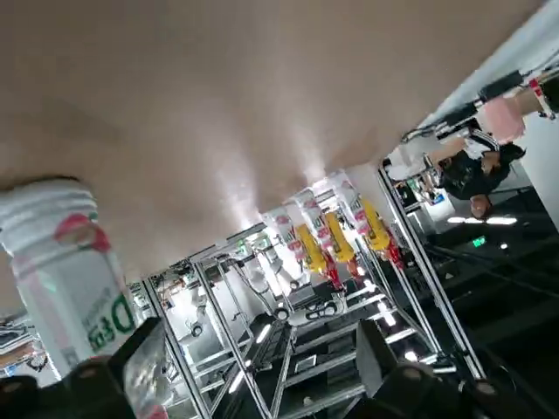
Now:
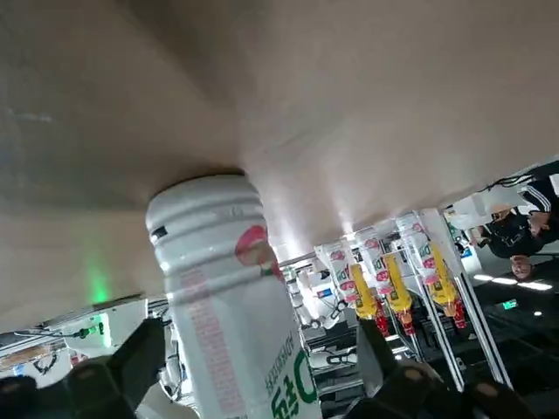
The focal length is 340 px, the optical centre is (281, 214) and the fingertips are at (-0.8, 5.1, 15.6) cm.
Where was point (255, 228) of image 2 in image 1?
[75, 216]
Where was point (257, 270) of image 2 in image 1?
[74, 247]
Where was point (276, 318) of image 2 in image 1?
[93, 278]
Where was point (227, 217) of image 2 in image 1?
[45, 212]
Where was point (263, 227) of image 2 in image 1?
[85, 214]
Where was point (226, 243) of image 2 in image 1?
[44, 231]
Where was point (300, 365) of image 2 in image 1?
[116, 308]
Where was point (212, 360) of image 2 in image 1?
[45, 313]
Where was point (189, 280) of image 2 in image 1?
[21, 260]
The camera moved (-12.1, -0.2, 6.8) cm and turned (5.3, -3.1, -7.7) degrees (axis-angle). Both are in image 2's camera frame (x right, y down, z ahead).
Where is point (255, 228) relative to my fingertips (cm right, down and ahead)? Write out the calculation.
In image 1: (75, 216)
Lens distortion: small
Corrected for the turn = (75, 216) rotated by (-5.3, 3.1, 7.7) degrees = (99, 221)
Parallax in x = 99 − 255 = -156 px
Pixels from centre = 99 − 281 = -182 px
Depth = (focal length × move right − pixels from centre × move ahead) / parallax = (340 × (-12.1) − (-182) × 6.8) / (-156) = (-4114 − (-1237.6)) / (-156) = -2876.4 / (-156) = 18.4 cm
Right of the camera = (x − centre x) × depth / focal length = (255 − 281) × 18.4 / 340 = -1.4 cm
Down from the camera = (y − centre y) × depth / focal length = (228 − 214) × 18.4 / 340 = 0.8 cm
From the fingertips = (right, down, depth) − fingertips = (-1.4, 0.8, 18.4) − (-0.8, 5.1, 15.6) = (-0.6, -4.3, 2.8) cm
Between the fingers? no
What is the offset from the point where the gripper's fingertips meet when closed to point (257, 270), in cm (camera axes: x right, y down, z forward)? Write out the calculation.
In image 1: (74, 247)
Lens distortion: small
Corrected for the turn = (74, 247) rotated by (-5.3, 3.1, 7.7) degrees = (92, 251)
Parallax in x = 92 − 257 = -165 px
Pixels from centre = 92 − 281 = -189 px
Depth = (focal length × move right − pixels from centre × move ahead) / parallax = (340 × (-12.1) − (-189) × 6.8) / (-165) = (-4114 − (-1285.2)) / (-165) = -2828.8 / (-165) = 17.1 cm
Right of the camera = (x − centre x) × depth / focal length = (257 − 281) × 17.1 / 340 = -1.2 cm
Down from the camera = (y − centre y) × depth / focal length = (270 − 214) × 17.1 / 340 = 2.8 cm
From the fingertips = (right, down, depth) − fingertips = (-1.2, 2.8, 17.1) − (-0.8, 5.1, 15.6) = (-0.4, -2.3, 1.5) cm
Between the fingers? no
